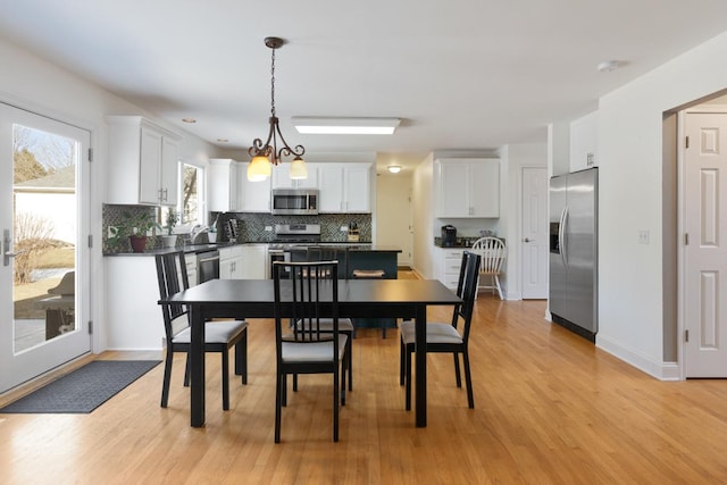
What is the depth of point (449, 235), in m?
7.129
